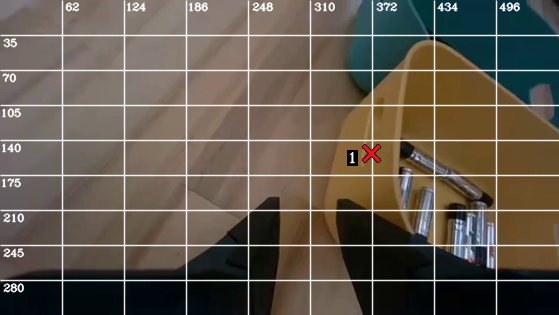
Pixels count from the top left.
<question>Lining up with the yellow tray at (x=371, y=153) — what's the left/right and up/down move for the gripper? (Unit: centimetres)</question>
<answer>2.5 cm to the right, then 2.0 cm up</answer>
